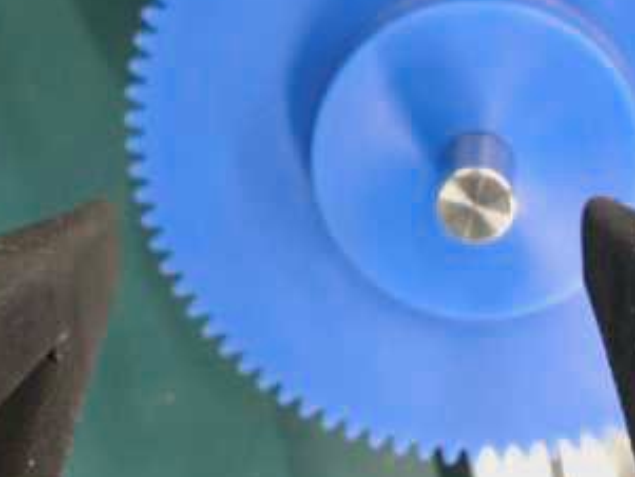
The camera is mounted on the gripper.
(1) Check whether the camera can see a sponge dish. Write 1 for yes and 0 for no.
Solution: 0
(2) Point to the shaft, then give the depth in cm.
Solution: (475, 201), 19.5 cm
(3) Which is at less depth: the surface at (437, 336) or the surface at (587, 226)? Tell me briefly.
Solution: That's the surface at (587, 226).
